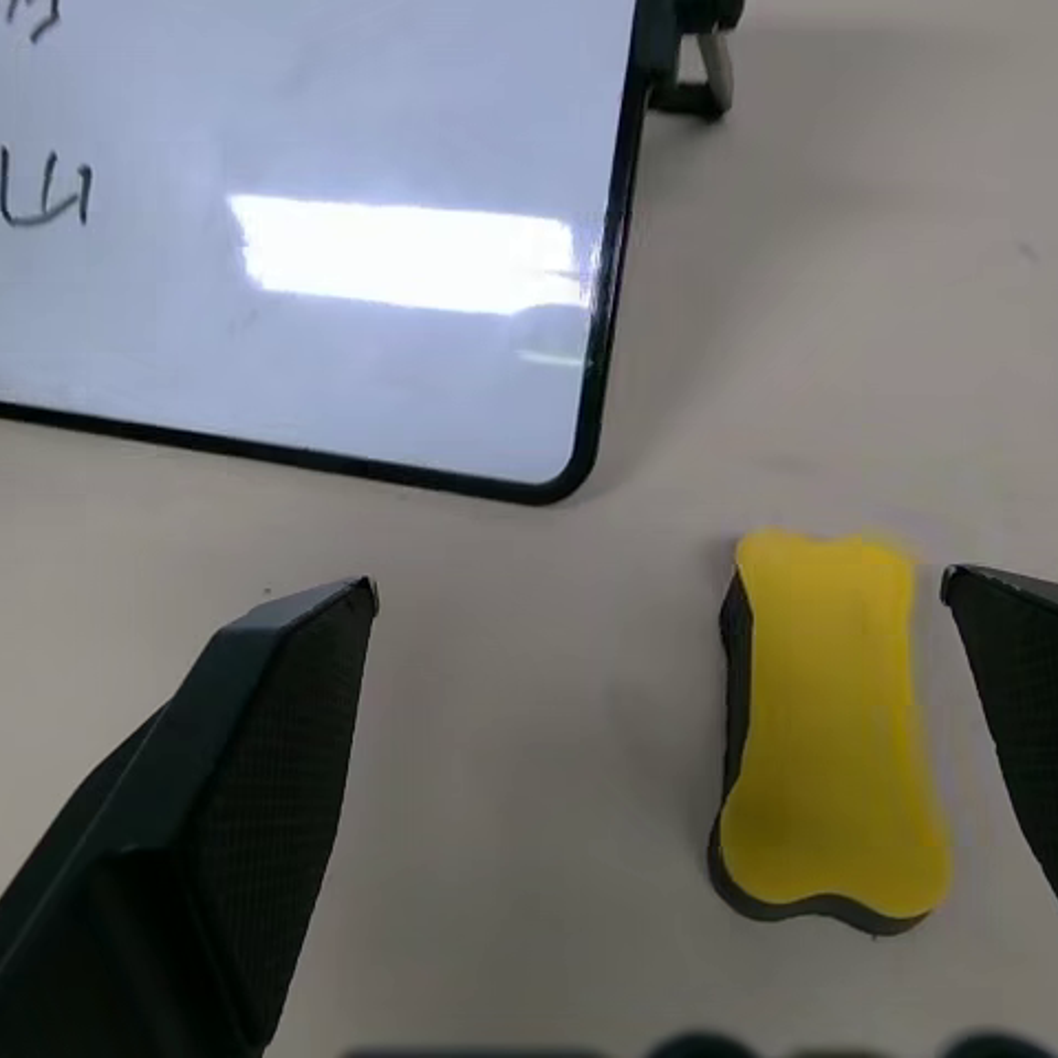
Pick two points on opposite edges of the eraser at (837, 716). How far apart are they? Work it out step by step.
Actual size ≈ 6.6 cm
Edge pixels: (826, 915), (847, 538)
Apparent size = √((847 − 826)² + (915 − 538)²) = 378 px
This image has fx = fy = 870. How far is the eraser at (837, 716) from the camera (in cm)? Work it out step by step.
Depth = focal length × actual size ÷ apparent size = 870 × 6.6 ÷ 378 = 15.2 cm
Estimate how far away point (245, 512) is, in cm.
18.2
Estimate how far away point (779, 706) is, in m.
0.149
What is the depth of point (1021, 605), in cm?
8.7
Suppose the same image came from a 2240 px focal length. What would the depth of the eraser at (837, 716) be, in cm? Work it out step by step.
Depth = focal length × actual size ÷ apparent size = 2240 × 6.6 ÷ 378 = 39.1 cm
